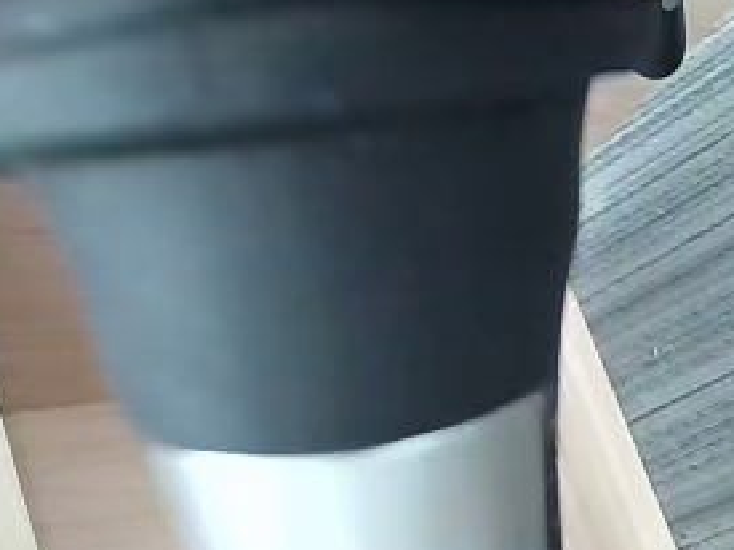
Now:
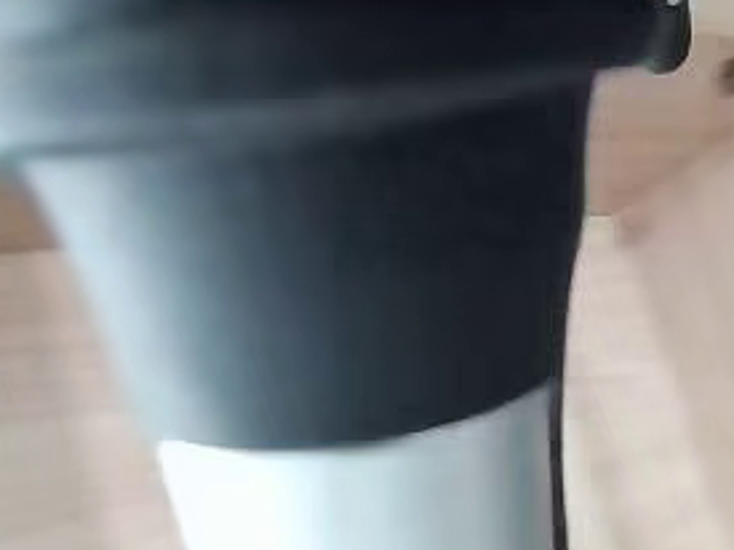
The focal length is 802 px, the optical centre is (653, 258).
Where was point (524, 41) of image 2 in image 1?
on the gripper
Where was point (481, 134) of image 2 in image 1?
on the gripper
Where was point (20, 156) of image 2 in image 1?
on the gripper
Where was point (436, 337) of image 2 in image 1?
on the gripper
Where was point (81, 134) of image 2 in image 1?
on the gripper
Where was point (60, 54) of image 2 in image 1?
on the gripper
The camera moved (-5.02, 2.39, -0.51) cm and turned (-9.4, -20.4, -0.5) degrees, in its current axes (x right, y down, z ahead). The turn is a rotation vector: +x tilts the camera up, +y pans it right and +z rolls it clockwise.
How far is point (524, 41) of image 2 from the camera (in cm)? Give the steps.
Same point in image 1: it moves with the camera, so can't triangulate
Depth by eye ≈ 5.8 cm
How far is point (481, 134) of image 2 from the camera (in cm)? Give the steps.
Same point in image 1: it moves with the camera, so can't triangulate
Depth by eye ≈ 6.3 cm
